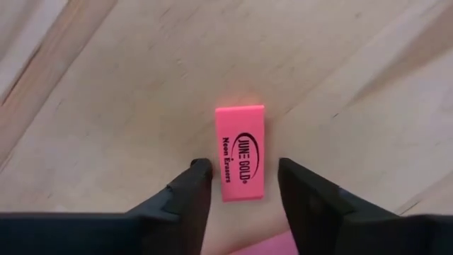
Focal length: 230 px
Relative to the gripper's current aim, how far over and up or down is the small pink eraser at pixel column 239, row 120, in mm? A rough figure will do.
Answer: left by 5 mm and up by 26 mm
